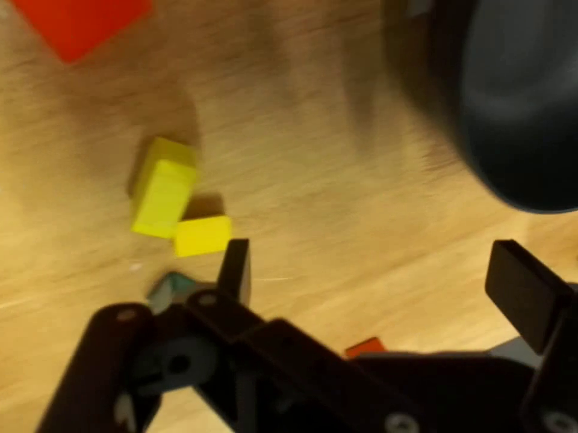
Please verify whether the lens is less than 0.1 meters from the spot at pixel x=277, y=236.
Nope.

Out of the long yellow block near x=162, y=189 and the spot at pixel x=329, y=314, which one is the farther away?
The spot at pixel x=329, y=314.

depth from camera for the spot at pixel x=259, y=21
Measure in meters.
Roughly 0.194 meters.

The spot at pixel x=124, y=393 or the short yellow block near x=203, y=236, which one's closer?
The spot at pixel x=124, y=393.

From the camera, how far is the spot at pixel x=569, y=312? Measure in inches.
Roughly 4.1 inches.

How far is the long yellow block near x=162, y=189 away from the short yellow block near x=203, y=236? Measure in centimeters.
Roughly 3.6 centimeters.

